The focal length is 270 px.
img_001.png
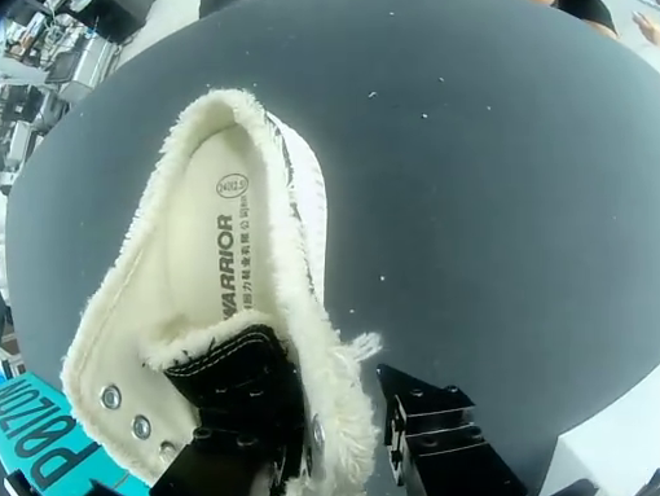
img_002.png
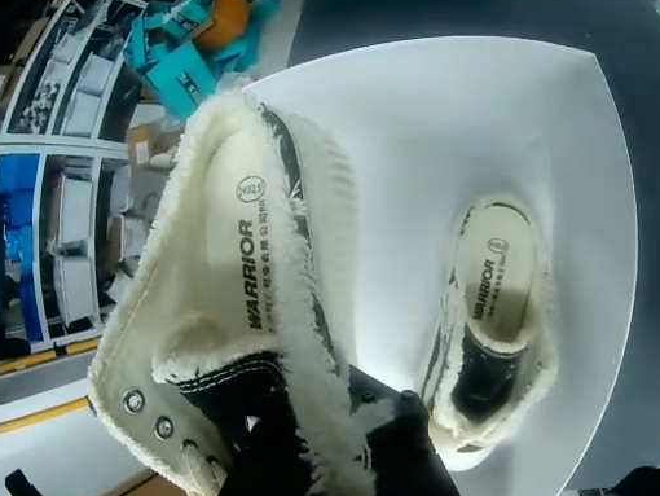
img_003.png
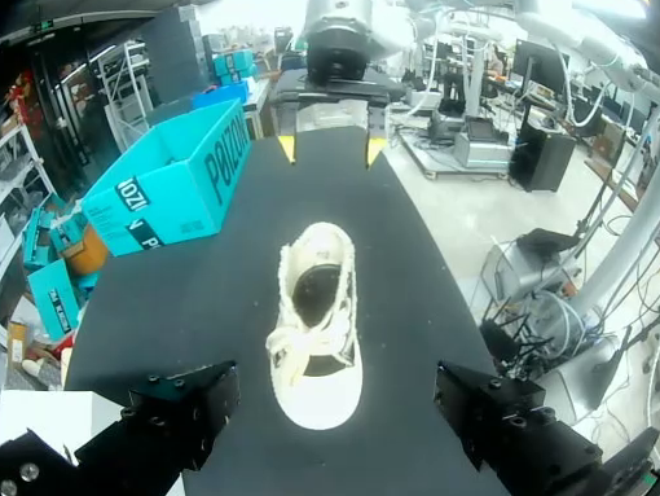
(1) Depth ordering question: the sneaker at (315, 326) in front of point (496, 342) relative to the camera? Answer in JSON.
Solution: {"estimate": true}
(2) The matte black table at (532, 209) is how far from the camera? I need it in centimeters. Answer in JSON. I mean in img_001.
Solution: {"estimate_cm": 12.5}
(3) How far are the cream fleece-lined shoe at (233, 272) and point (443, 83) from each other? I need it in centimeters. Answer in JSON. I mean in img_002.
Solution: {"estimate_cm": 26.2}
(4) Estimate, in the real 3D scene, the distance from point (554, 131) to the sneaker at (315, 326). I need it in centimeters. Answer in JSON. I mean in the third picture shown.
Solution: {"estimate_cm": 221.3}
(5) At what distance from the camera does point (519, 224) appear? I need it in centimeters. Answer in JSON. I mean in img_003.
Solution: {"estimate_cm": 150.2}
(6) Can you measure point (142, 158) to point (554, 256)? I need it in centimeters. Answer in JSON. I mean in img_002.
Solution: {"estimate_cm": 170.6}
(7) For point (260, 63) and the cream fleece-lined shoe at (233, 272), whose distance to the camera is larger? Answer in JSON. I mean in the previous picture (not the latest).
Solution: {"estimate": "point (260, 63)"}
